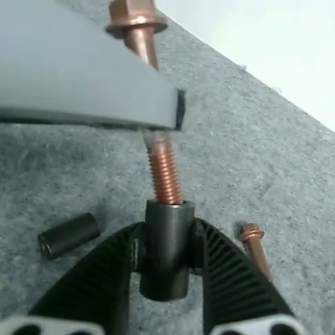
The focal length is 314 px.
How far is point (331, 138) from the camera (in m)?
0.416
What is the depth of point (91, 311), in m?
0.078
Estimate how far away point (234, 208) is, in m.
0.271
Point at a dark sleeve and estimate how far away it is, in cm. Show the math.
Location: (67, 235)
Opposite edges: (62, 223), (75, 248)
Apparent span = √((75 - 62)² + (248 - 223)²) = 28 px
True span ≈ 1.7 cm
Depth = focal length × true span / apparent span = 314 × 1.7 / 28 = 19.1 cm
